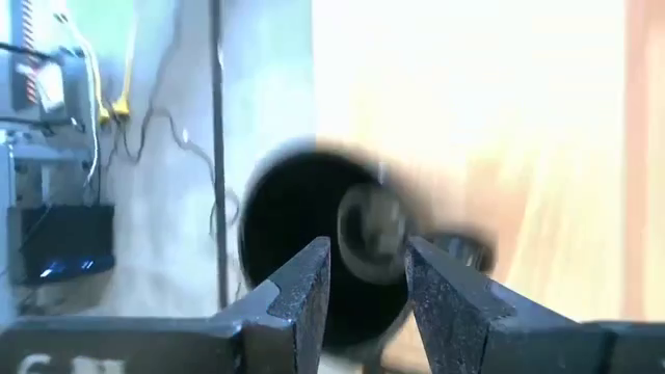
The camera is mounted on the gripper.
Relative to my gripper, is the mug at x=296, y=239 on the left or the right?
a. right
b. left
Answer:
b
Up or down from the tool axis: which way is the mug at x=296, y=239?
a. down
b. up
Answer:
a
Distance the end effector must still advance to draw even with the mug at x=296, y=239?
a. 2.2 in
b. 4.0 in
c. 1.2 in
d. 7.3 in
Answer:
b
